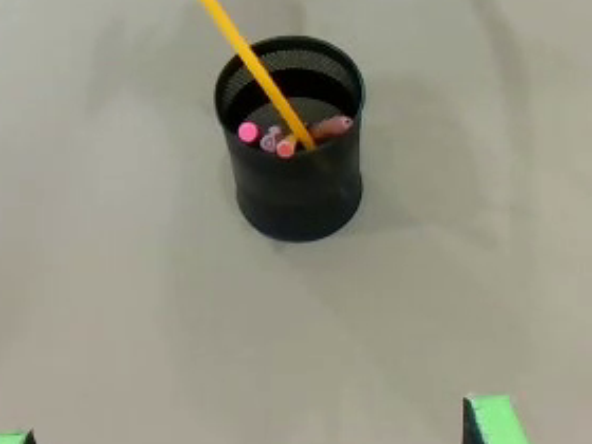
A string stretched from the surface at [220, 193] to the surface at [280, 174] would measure 10 cm.
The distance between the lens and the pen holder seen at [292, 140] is 40 cm.
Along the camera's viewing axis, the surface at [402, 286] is 46 cm out.
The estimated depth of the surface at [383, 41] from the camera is 56 cm.
